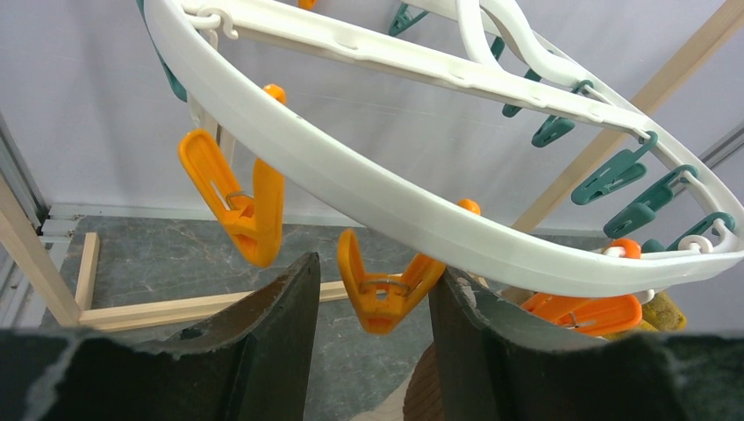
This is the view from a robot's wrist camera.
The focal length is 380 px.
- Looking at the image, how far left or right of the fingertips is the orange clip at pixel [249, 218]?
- Close to 4.2 cm left.
